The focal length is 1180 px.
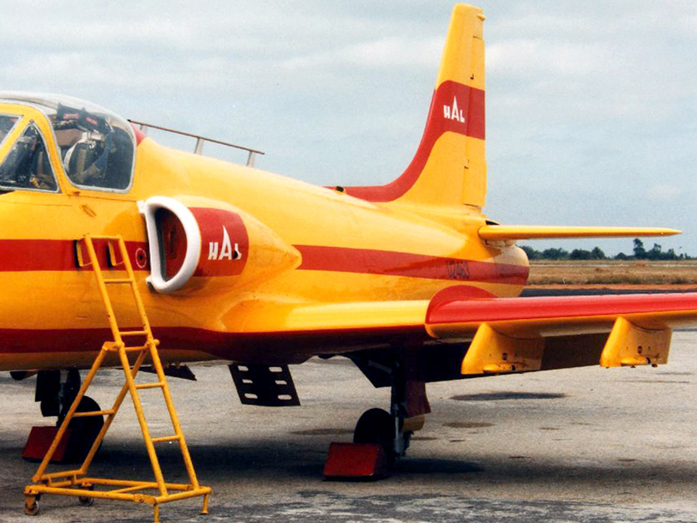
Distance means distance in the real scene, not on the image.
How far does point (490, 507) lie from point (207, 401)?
8394mm

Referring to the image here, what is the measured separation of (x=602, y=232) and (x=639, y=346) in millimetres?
5215

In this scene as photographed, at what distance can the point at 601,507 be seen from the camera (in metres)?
8.89

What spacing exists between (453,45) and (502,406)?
16.3 ft

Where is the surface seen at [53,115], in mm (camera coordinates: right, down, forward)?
(-2313, -1148, 9180)

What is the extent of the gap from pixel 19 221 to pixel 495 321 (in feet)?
12.5

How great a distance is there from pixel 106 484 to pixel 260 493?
1.28 m

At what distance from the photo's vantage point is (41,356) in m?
8.87

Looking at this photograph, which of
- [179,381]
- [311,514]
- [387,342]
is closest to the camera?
[311,514]

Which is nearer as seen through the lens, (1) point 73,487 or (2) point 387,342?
(1) point 73,487

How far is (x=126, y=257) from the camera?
9056mm

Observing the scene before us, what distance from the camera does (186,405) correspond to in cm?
1623

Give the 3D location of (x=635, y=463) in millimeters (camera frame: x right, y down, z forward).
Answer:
(2670, 1884, 11135)

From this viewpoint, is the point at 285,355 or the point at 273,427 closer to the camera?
the point at 285,355

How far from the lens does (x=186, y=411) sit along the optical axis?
15.5m

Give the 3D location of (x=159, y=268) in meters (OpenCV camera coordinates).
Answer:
(-1.52, 0.06, 9.44)

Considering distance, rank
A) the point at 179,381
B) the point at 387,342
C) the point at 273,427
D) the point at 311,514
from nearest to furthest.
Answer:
1. the point at 311,514
2. the point at 387,342
3. the point at 273,427
4. the point at 179,381

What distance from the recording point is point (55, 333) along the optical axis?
8.80 metres

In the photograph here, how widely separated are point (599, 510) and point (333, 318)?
275cm

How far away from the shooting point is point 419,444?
41.9 feet

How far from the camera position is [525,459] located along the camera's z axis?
37.6 feet

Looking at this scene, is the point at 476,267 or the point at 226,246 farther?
the point at 476,267

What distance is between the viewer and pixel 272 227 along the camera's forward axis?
36.0 ft
